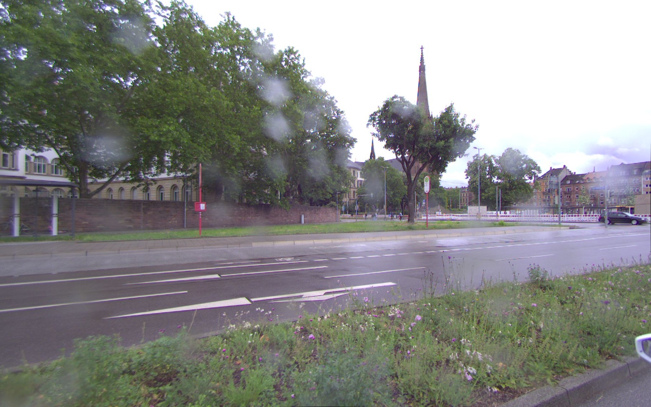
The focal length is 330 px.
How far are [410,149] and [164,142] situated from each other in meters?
19.3

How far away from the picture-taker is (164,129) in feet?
70.5

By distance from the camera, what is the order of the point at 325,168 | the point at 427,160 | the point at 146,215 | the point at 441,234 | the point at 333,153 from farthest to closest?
the point at 333,153
the point at 325,168
the point at 427,160
the point at 146,215
the point at 441,234

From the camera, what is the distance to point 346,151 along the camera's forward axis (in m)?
41.2

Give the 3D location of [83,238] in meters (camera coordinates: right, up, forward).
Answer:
(-10.73, -1.36, 14.64)

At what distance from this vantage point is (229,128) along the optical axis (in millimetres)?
27391

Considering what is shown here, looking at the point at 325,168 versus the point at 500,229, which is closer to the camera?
the point at 500,229

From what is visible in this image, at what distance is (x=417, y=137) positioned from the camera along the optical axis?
27.7 m

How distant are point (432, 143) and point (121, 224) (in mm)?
24825

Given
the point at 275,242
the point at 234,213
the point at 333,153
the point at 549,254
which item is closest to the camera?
the point at 549,254

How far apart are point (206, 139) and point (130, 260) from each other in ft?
54.5

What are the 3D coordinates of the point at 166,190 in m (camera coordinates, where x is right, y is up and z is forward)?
(-22.57, 2.07, 46.80)

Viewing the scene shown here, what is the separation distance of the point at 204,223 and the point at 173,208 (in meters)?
3.33

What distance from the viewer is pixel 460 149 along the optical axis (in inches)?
1088

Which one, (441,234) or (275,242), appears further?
(441,234)

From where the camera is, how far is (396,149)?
30505 millimetres

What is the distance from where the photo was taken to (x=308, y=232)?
1866 centimetres

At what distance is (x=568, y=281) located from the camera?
5631mm

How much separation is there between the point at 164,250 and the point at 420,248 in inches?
404

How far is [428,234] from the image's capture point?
1956cm

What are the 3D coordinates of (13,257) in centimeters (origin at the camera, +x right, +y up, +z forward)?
(-1041, -165, 1104)

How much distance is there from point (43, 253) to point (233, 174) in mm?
21223

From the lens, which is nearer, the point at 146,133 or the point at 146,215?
the point at 146,133
